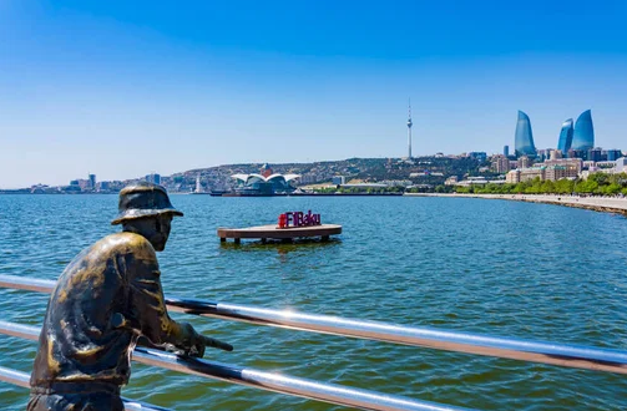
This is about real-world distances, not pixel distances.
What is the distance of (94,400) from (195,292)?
704 inches

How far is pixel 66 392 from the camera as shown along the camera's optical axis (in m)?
2.03

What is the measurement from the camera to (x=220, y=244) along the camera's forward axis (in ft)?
122

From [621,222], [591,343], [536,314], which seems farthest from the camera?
[621,222]

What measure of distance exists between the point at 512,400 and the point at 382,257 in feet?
64.3

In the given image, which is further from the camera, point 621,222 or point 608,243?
point 621,222

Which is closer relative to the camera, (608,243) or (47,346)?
(47,346)

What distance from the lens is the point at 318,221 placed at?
4229 centimetres

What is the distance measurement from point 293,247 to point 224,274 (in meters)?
11.8

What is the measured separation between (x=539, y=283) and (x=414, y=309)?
7.90 metres

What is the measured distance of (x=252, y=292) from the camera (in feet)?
64.5

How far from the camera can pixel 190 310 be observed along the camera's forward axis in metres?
2.31

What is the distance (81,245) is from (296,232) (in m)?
14.7

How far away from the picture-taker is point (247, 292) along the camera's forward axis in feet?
64.6

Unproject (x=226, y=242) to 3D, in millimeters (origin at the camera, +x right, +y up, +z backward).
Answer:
(-6310, -2682, -37264)

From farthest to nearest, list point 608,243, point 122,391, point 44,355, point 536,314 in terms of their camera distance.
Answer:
point 608,243 → point 536,314 → point 122,391 → point 44,355

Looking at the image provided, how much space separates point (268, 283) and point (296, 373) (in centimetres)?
1104

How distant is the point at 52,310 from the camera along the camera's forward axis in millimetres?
2099

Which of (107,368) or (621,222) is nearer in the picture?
(107,368)

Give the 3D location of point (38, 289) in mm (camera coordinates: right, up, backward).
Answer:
(-1397, -428, -2642)

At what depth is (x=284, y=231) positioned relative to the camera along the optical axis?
36903 millimetres

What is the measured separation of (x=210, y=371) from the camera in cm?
213

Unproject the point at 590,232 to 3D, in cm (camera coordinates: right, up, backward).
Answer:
(2552, -249, -4627)
